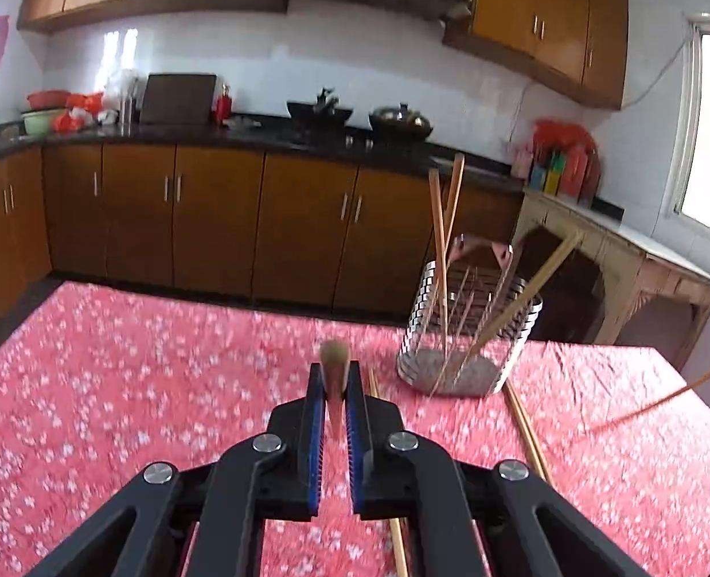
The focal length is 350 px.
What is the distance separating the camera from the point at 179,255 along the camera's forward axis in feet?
4.814

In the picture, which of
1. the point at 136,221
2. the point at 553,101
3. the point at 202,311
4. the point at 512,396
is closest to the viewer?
the point at 512,396

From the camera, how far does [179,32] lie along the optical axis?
1.431 metres

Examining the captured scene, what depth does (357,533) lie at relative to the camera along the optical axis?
0.756 feet

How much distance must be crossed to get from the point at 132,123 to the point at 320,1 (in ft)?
4.131

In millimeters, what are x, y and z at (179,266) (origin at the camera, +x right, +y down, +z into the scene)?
(-808, -99, 1495)

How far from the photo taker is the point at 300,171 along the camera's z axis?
1.367 meters

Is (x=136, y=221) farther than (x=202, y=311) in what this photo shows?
Yes

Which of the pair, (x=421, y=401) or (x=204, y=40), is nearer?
(x=421, y=401)

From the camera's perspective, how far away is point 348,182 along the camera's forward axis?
1414 millimetres

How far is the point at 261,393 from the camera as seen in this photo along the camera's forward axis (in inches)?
13.70

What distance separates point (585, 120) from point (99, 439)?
9.174 feet

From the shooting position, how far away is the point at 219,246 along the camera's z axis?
58.12 inches

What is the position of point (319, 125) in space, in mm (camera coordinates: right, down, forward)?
(-157, -743, 1487)

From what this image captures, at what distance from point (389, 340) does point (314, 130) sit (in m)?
1.343

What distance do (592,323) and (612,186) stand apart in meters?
0.983

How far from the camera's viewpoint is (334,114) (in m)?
1.434

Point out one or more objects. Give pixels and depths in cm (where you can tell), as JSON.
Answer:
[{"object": "round metal utensil holder", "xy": [469, 336]}, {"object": "wooden chopstick", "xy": [335, 365], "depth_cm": 11.3}, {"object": "red floral cloth", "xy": [108, 400], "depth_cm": 27.7}]
